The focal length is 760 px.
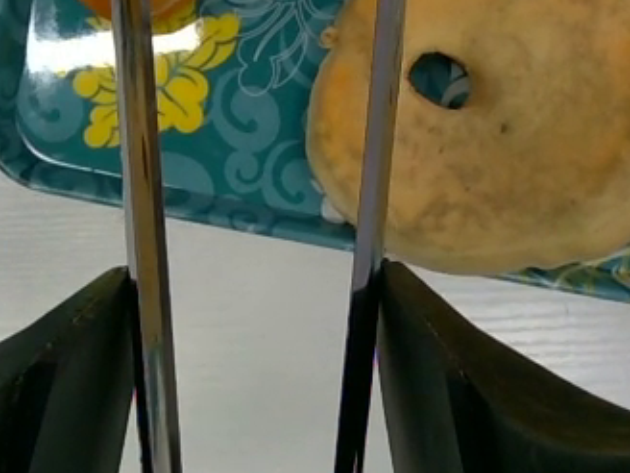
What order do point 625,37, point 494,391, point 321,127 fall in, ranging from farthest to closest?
point 321,127
point 625,37
point 494,391

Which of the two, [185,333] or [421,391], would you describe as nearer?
[421,391]

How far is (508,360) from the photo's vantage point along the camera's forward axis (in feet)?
0.323

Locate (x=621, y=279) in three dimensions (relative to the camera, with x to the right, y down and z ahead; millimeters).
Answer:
(104, 14, 262)

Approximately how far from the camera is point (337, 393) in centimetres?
26.9

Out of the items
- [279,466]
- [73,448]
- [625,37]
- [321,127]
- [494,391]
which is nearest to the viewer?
[494,391]

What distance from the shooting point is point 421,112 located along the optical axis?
0.219 m

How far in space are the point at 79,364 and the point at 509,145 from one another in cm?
14.0

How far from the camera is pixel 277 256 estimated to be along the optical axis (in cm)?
26.0

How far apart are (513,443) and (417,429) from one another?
5.0 centimetres

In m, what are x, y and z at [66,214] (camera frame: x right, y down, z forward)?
(-0.084, -0.008, 0.254)

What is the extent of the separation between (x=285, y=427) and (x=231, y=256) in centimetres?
6.3

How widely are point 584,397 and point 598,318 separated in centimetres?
19.4

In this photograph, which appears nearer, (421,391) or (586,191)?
(421,391)

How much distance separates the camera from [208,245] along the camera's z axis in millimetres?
258

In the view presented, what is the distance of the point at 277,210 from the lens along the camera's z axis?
254mm

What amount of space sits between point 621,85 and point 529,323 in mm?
97

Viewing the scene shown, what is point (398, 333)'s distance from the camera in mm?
131

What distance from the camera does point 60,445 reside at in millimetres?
102

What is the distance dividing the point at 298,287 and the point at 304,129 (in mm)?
54

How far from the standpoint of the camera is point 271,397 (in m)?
0.268

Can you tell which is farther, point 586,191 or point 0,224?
point 0,224

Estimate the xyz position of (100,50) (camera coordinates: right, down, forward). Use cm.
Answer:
(-7.0, -6.1, 24.2)
